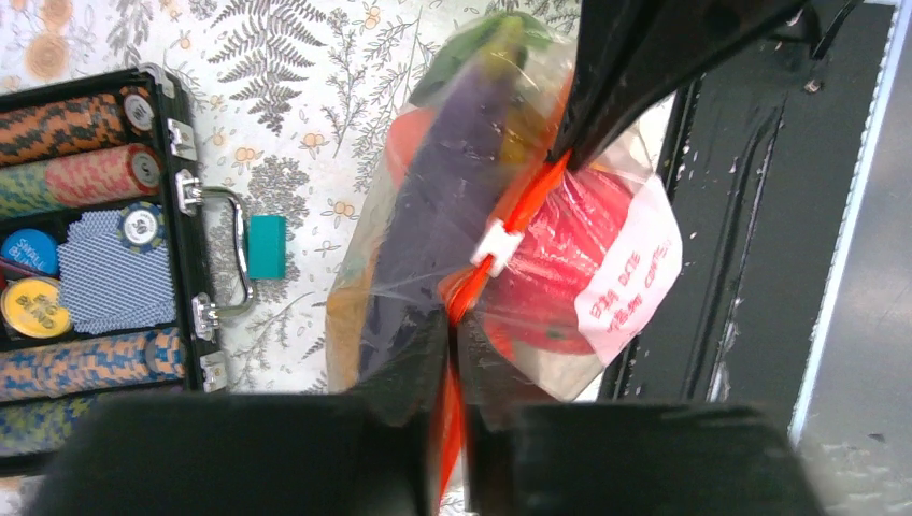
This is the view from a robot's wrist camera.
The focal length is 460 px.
Query: The gripper tips — how far from the purple eggplant?
Result: ~4.5 cm
